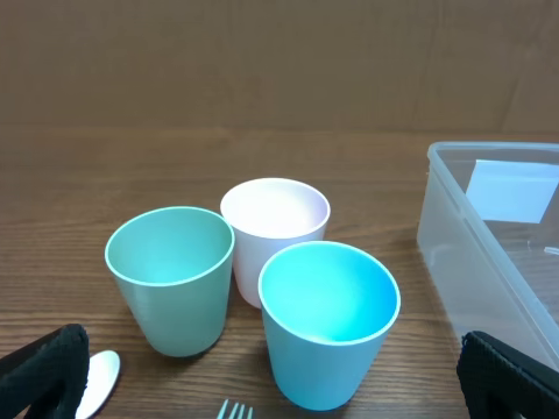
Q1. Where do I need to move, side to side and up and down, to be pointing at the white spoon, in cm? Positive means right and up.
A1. (-11.4, -12.9)

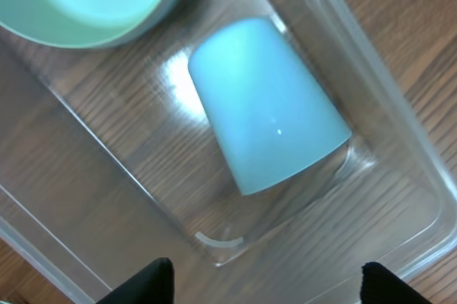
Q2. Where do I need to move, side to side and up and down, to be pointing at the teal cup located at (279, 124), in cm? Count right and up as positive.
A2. (0.5, 1.6)

